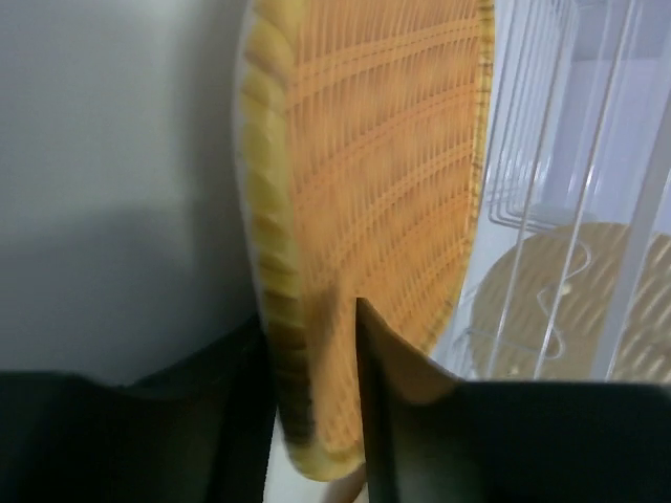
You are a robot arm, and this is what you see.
Question: Let me know the depth of the point at 656,265. Use cm.
Answer: 23.1

Question: Is the woven plate at 376,158 out past 22 centimeters from the camera?
Answer: No

Question: So how far away from us is the point at 636,133 in this picture (cm)?
Answer: 65.7

Question: Estimate how far from the lens the point at 43,161 is. Use cm.
Answer: 7.0

Question: Which has more distance from the camera: the point at 254,325 or the point at 476,445?
Answer: point at 254,325

Question: Is the point at 523,58 more than 23 centimeters from where the picture was taken?
Answer: Yes

Question: Estimate depth: the point at 122,247. Use cm.
Answer: 8.6

